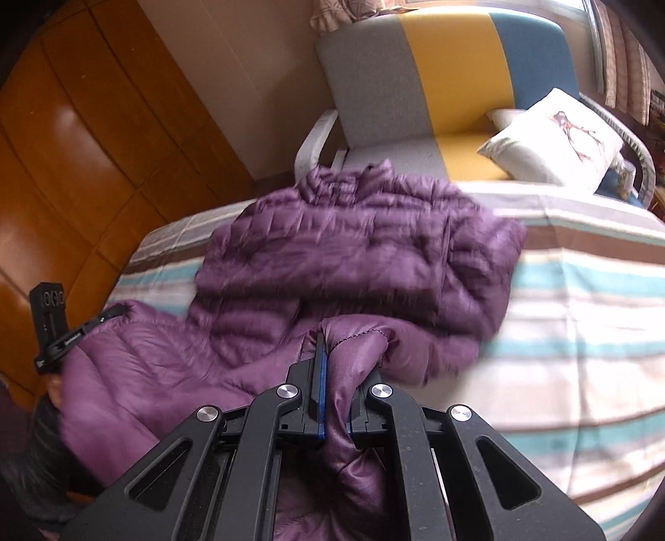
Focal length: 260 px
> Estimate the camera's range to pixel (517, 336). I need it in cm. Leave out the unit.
21.5
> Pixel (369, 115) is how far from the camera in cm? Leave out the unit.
84.3
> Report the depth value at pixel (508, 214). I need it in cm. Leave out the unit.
29.3
